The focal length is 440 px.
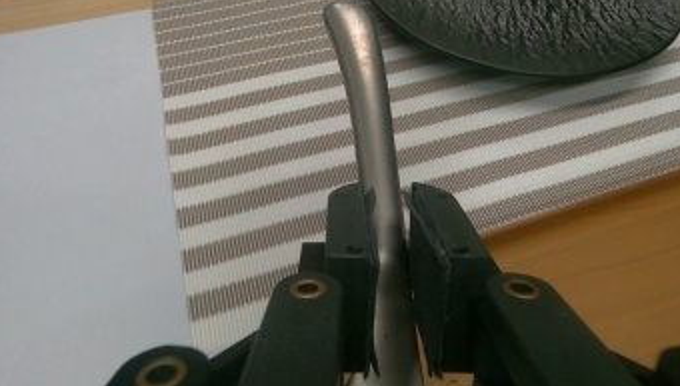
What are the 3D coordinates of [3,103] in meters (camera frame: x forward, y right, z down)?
(0.249, -0.194, -0.052)

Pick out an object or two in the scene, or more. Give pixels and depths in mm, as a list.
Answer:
- striped placemat (249, 137): 232 mm

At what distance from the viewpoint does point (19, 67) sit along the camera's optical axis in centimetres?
26.6

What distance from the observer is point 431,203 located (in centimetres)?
9.3

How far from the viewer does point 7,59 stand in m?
0.271

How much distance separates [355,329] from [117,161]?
0.637 feet

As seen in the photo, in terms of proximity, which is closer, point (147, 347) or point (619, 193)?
point (147, 347)

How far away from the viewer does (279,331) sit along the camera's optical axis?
0.061 m

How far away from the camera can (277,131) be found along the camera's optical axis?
9.24 inches

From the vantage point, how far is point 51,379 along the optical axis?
0.541 feet

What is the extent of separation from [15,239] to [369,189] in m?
0.187

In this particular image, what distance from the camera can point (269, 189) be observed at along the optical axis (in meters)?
0.213

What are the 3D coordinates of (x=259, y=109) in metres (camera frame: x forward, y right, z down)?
(0.244, -0.045, -0.047)

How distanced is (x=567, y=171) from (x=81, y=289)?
0.234 m

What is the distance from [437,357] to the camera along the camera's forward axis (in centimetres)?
7.8

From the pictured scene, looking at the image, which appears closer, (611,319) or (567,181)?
(611,319)

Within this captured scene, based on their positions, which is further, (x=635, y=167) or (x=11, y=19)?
(x=11, y=19)

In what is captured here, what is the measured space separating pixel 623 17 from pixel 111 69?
32.0cm
